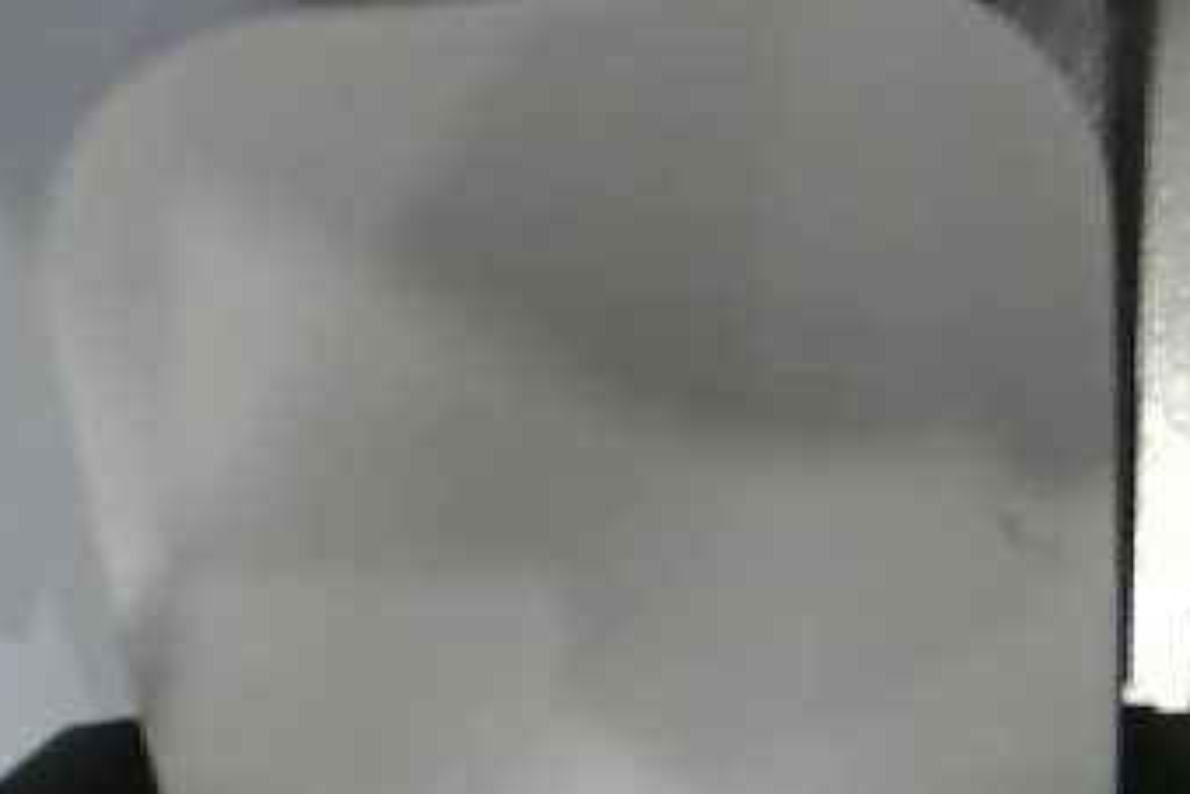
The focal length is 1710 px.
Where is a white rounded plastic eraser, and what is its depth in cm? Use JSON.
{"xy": [617, 711], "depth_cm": 10.9}
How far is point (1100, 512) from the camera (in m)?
0.104
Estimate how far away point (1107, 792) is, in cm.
11.0
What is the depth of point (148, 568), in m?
0.107
